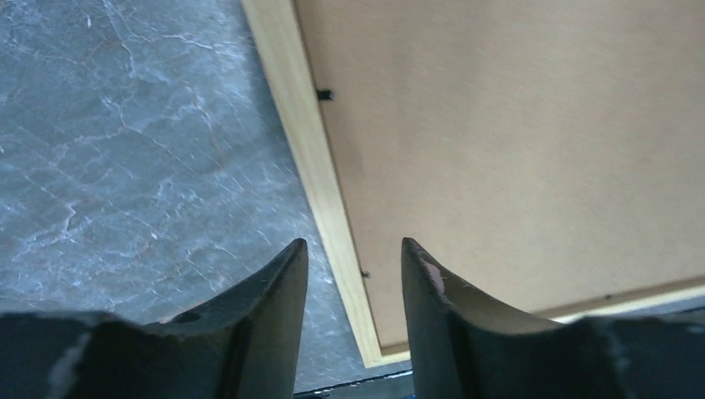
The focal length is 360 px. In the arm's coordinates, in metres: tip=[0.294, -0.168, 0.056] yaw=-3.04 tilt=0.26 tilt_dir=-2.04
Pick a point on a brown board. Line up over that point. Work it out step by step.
Brown board: pixel (515, 112)
Spot straight below the gripper: (342, 188)
Offset right in the picture ≈ 0.085 m
Offset up in the picture ≈ 0.034 m
Picture right, in the arm's axes = (cos(yaw), sin(yaw)) = (cos(-3.04), sin(-3.04)) = (-0.995, -0.101)
Picture up, in the arm's axes = (-sin(yaw), cos(yaw)) = (0.101, -0.995)
Move = offset right × picture right + offset up × picture up = 0.085 × (-0.995, -0.101) + 0.034 × (0.101, -0.995) = (-0.081, -0.042) m
New position = tip + move = (0.294, -0.168) + (-0.081, -0.042) = (0.213, -0.210) m
Distance to move = √((-0.081)² + (-0.042)²) = 0.091 m
Lined up before the move (within 0.02 m)? 0.091 ≥ 0.02, so no
